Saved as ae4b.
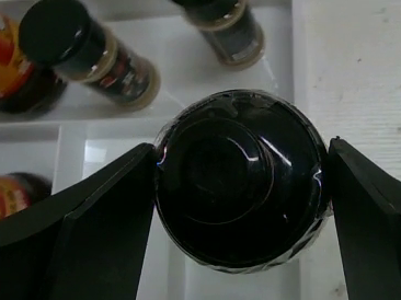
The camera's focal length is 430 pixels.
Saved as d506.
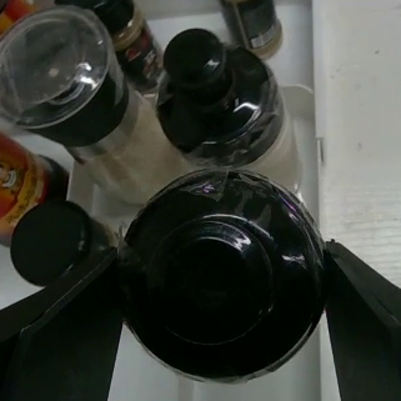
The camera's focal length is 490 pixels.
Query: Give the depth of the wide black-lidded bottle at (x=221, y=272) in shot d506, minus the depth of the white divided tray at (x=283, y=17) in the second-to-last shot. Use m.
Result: -0.202 m.
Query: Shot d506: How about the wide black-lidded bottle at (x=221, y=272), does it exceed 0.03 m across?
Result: Yep.
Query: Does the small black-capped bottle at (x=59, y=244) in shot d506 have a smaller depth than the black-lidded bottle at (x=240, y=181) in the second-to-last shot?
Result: Nope.
